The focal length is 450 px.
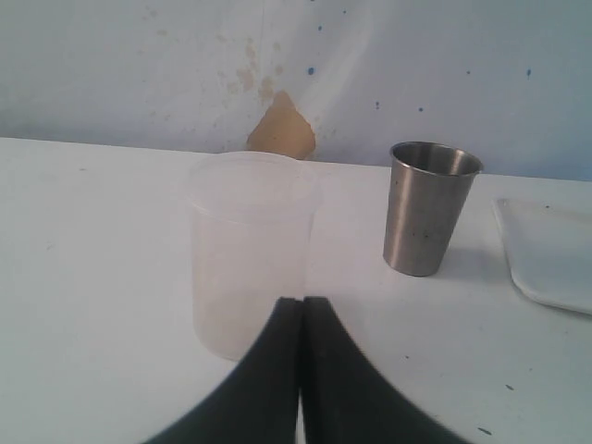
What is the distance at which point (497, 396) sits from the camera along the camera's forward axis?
340 mm

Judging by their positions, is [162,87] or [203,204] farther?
[162,87]

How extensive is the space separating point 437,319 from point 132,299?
27.4 centimetres

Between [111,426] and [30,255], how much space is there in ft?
0.770

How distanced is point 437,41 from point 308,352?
71.1 centimetres

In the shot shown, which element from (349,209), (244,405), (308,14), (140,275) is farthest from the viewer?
(308,14)

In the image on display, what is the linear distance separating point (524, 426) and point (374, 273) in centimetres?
19.2

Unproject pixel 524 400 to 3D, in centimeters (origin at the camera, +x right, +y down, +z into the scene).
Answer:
(17.0, 14.6, 33.8)

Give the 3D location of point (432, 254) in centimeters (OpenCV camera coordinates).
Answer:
(13.9, 5.3, 46.1)

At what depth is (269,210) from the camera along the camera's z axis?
0.934 ft

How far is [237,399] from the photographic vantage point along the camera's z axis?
7.1 centimetres

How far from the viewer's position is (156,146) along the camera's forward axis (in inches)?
31.36

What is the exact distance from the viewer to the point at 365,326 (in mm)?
398

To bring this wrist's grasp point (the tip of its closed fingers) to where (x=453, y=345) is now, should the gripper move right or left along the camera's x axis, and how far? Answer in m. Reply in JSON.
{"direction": "right", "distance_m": 0.132}

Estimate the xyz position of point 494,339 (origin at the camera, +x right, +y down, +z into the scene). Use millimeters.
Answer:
(172, 119, 395)

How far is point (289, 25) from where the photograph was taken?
71.4 centimetres

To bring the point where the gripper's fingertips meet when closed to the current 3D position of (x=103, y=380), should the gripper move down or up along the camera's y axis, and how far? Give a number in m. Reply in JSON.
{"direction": "down", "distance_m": 0.096}

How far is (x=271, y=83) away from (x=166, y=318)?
1.555 feet

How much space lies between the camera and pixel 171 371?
0.340 metres

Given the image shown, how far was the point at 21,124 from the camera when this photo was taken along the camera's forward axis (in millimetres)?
772

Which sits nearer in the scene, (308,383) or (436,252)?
(308,383)

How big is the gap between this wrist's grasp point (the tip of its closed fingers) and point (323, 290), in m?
0.326

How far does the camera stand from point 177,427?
0.063 m

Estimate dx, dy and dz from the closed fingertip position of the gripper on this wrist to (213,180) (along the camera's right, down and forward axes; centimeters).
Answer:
(-5.7, -4.6, 19.1)

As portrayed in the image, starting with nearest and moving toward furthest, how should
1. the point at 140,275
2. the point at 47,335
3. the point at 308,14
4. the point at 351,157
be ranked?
the point at 47,335, the point at 140,275, the point at 308,14, the point at 351,157

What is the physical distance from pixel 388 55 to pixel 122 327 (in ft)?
1.848

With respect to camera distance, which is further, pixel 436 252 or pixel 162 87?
pixel 162 87
